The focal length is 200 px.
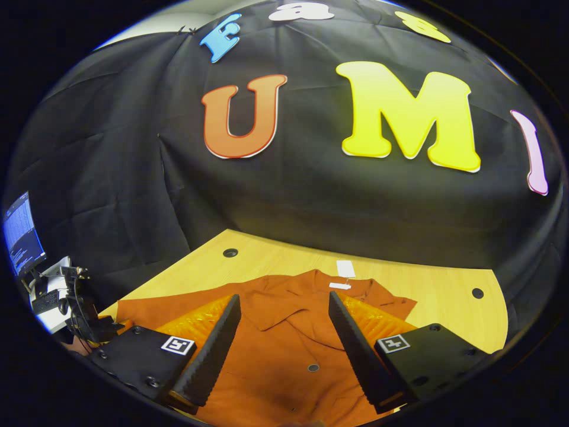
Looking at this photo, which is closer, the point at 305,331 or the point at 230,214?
the point at 305,331

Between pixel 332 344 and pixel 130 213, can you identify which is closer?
pixel 332 344

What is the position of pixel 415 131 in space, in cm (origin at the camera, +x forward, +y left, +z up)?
(32.1, -30.0, 21.7)

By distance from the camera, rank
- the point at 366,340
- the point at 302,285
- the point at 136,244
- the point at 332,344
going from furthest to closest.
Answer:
the point at 136,244
the point at 302,285
the point at 332,344
the point at 366,340

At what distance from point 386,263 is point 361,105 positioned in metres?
0.519

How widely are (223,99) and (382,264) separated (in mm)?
810

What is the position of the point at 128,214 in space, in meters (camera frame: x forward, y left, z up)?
(0.603, 0.658, 0.001)

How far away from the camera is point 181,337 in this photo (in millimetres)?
72

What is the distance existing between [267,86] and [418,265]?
78.1 cm

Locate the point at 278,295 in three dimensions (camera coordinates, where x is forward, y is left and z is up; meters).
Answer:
(0.449, 0.016, -0.238)

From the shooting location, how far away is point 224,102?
518mm

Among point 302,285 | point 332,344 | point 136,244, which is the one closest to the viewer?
point 332,344

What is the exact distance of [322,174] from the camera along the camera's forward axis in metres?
0.481

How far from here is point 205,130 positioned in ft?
1.921

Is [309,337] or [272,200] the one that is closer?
[309,337]

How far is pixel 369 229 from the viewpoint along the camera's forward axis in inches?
19.59

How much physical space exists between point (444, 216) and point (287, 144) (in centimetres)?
48.0

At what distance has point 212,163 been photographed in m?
0.624

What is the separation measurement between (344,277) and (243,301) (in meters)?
0.284

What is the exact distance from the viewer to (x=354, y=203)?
47.6 cm

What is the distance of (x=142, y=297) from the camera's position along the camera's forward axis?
15.00 inches

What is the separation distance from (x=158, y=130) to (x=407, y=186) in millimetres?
918

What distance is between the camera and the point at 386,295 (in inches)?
15.39
